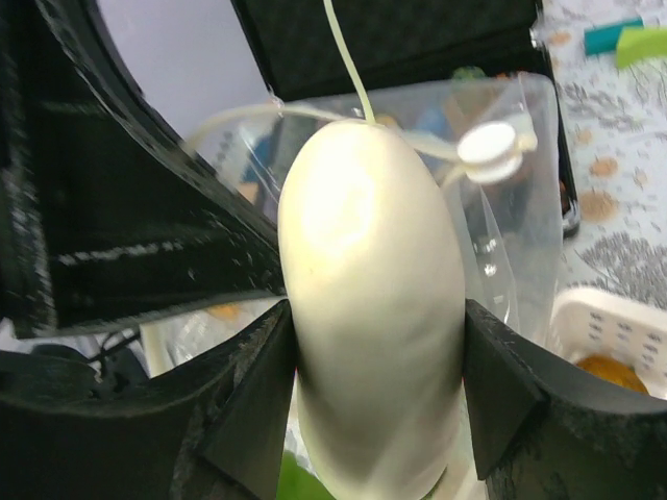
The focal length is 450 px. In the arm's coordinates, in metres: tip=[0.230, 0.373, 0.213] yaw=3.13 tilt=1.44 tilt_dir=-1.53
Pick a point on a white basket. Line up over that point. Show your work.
White basket: pixel (608, 325)
Spot straight below the gripper: (378, 310)
Gap right in the picture ≈ 0.082 m
Gap up in the picture ≈ 0.036 m, ignoring height (the point only appears below the landing spot because of the viewpoint)
Picture right, in the arm's axes = (cos(yaw), sin(yaw)) = (cos(3.13), sin(3.13)) = (-1.000, 0.012)
Picture up, in the arm's axes = (-sin(yaw), cos(yaw)) = (-0.012, -1.000)
Move = gap right × picture right + gap up × picture up = 0.082 × (-1.000, 0.012) + 0.036 × (-0.012, -1.000) = (-0.082, -0.035) m
Goal = tip + move = (0.230, 0.373) + (-0.082, -0.035) = (0.148, 0.338) m
Distance to move = √((-0.082)² + (-0.035)²) = 0.089 m
Lined up before the move (within 0.02 m)? 0.089 ≥ 0.02, so no
